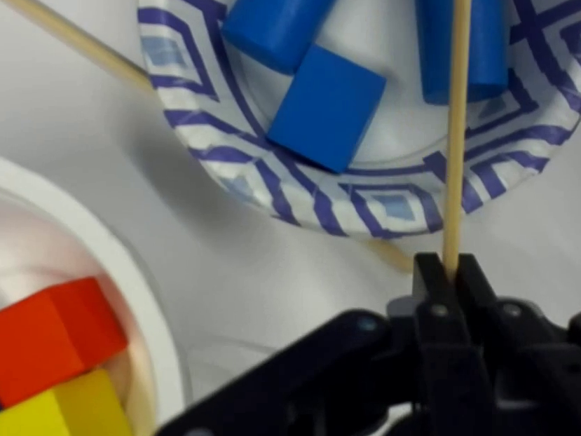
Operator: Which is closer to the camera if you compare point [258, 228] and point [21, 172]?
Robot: point [21, 172]
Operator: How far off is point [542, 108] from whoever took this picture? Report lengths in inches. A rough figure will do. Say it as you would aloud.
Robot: six inches
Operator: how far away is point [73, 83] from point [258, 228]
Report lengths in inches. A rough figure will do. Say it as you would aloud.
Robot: four inches
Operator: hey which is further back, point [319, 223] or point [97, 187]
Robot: point [97, 187]
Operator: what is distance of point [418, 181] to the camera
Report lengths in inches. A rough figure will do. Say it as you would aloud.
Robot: seven inches
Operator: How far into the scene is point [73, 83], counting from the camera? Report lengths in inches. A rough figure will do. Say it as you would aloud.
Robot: eight inches
